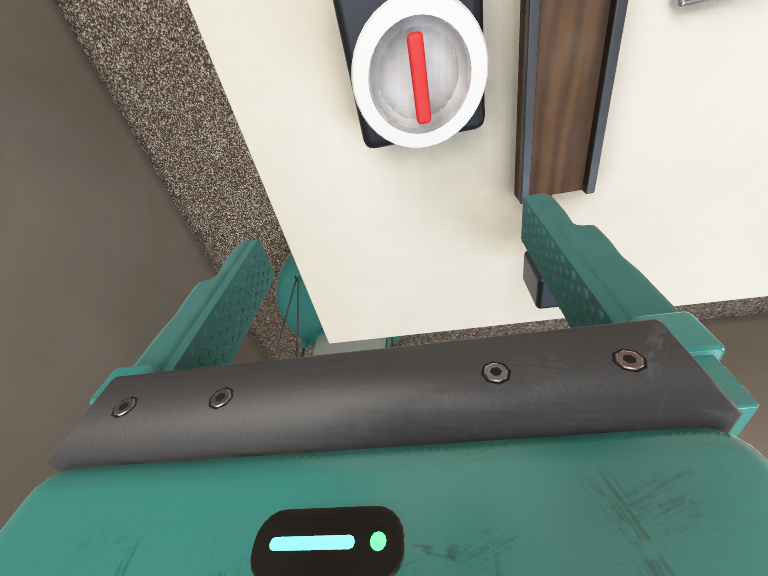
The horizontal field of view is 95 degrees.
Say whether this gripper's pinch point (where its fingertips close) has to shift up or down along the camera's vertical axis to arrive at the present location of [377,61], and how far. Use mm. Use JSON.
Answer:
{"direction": "up", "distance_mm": 135}

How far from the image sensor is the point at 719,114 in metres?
0.363

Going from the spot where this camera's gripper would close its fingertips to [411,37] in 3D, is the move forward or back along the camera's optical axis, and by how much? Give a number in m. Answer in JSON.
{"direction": "forward", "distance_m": 0.058}

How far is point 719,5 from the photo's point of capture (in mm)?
311

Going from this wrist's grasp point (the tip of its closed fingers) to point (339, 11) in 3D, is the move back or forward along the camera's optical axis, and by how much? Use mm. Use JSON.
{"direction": "forward", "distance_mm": 133}

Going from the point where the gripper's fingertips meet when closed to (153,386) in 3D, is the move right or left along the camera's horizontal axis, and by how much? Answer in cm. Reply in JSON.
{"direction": "left", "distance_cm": 4.9}

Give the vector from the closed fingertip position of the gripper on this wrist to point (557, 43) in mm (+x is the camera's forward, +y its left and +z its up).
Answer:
(167, -156, 201)

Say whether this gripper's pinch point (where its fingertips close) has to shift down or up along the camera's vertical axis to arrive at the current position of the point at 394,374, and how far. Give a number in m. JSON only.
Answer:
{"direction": "down", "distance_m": 0.037}

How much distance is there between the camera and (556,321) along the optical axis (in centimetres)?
154.7

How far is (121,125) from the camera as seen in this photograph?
1.083m

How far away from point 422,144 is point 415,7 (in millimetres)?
79

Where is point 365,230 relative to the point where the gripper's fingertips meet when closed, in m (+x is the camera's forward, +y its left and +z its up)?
(0.312, 0.026, 0.055)

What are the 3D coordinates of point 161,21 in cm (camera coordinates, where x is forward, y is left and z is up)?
(94.3, 60.0, 71.9)

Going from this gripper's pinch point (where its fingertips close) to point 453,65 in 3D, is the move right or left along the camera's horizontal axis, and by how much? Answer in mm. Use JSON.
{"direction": "right", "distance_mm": 46}

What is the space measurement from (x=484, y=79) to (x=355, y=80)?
8.6 centimetres

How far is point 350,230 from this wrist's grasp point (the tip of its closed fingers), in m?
0.321

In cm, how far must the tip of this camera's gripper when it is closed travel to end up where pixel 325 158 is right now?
29.5

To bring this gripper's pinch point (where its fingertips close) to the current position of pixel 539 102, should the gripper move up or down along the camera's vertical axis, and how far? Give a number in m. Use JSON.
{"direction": "up", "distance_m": 0.163}

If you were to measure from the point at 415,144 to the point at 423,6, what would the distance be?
7.9 centimetres

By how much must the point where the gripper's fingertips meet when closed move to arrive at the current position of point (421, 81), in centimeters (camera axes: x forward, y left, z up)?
(7.2, -2.2, 11.0)
